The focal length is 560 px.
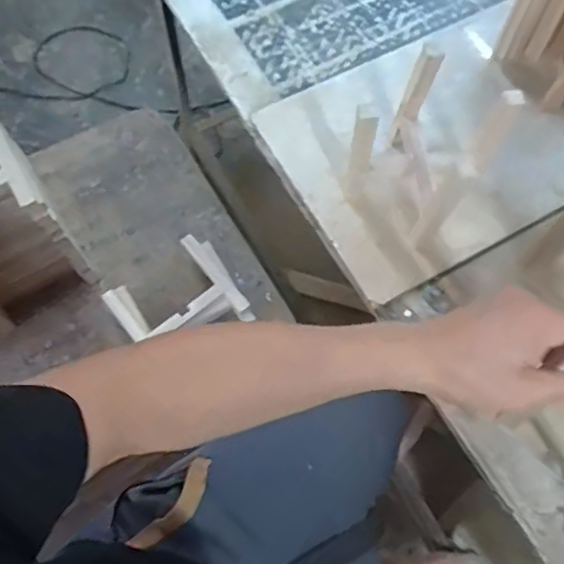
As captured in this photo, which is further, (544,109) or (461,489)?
(461,489)

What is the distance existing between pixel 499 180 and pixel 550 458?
336mm

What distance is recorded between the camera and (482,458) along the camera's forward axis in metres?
0.581

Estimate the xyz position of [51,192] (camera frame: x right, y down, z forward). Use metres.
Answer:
(-0.390, -0.152, 0.949)

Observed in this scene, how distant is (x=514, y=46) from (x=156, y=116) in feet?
2.018

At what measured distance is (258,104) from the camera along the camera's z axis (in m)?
0.755

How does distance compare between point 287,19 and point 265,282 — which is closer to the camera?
point 287,19

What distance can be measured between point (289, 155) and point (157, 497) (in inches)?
16.47

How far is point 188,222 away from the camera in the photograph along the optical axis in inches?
37.60

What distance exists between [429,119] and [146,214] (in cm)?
48.9

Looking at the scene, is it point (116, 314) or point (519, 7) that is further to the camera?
point (116, 314)

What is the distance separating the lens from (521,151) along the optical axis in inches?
28.52

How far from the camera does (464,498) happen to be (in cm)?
115.7

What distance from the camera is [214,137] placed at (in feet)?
4.894

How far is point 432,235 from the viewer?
612 millimetres

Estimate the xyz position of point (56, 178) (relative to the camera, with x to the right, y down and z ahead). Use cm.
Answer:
(-38.8, -17.9, 96.5)

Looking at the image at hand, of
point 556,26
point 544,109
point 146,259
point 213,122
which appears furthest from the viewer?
point 213,122

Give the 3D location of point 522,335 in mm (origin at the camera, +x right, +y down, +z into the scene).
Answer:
(163, 36, 382)

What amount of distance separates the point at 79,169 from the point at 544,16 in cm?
74.9

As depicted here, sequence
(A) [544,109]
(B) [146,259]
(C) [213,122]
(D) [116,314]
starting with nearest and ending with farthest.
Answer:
(A) [544,109] → (D) [116,314] → (B) [146,259] → (C) [213,122]

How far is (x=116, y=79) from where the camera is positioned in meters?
1.703

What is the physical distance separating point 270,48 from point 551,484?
644mm

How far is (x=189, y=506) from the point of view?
0.535m
